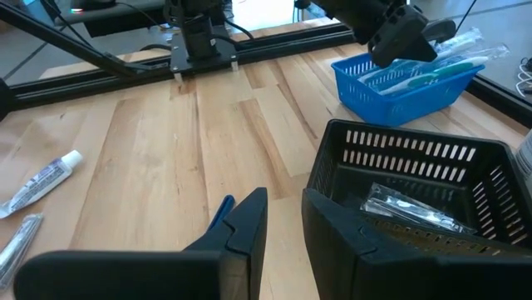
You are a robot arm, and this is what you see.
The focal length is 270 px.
the blue bin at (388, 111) distance from fingertips: 257 millimeters
